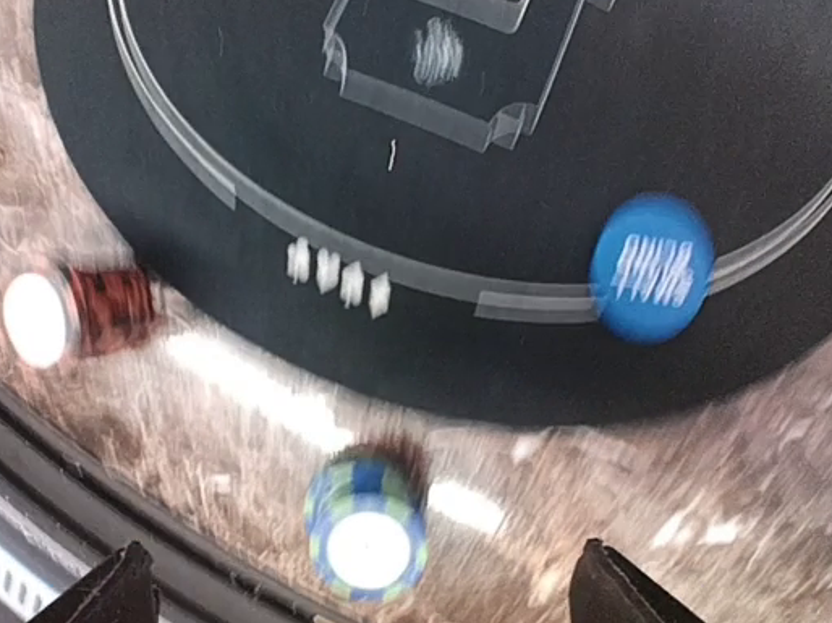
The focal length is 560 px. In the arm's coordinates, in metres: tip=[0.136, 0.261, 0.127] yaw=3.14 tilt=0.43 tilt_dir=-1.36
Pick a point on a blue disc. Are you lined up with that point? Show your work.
Blue disc: pixel (656, 253)
Spot straight below the gripper: (395, 435)
Offset right in the picture ≈ 0.096 m
Offset up in the picture ≈ 0.066 m
Picture right, in the arm's axes = (cos(yaw), sin(yaw)) = (cos(3.14), sin(3.14)) = (-1.000, 0.002)
Picture up, in the arm's axes = (-sin(yaw), cos(yaw)) = (-0.002, -1.000)
Move = offset right · picture right + offset up · picture up = 0.096 · (-1.000, 0.002) + 0.066 · (-0.002, -1.000) = (-0.096, -0.066) m
Target = tip + move = (0.136, 0.261) + (-0.096, -0.066) = (0.040, 0.195) m
Length of the move = √((-0.096)² + (-0.066)²) = 0.116 m
Lined up (within 0.02 m)? 0.116 ≥ 0.02, so no
